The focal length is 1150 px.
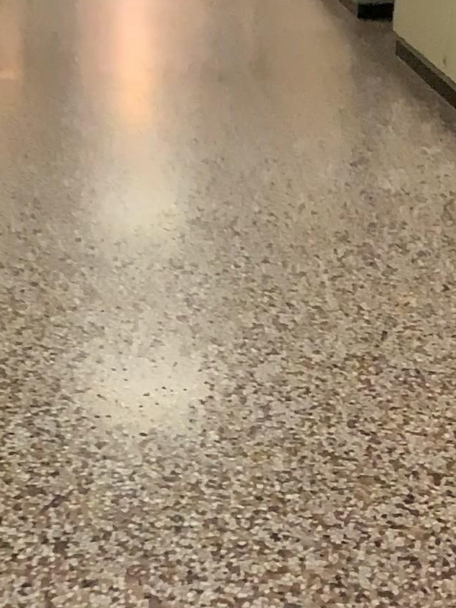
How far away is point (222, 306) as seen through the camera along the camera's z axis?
336 cm

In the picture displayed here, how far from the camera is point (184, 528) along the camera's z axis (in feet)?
7.69

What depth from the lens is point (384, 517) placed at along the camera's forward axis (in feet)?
7.90

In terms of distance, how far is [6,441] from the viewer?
262 cm

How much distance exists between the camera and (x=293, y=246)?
3796 mm

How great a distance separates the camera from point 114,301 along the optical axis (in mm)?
3379

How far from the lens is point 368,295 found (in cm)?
345

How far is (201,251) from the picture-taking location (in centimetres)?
374

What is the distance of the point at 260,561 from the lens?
7.39 ft
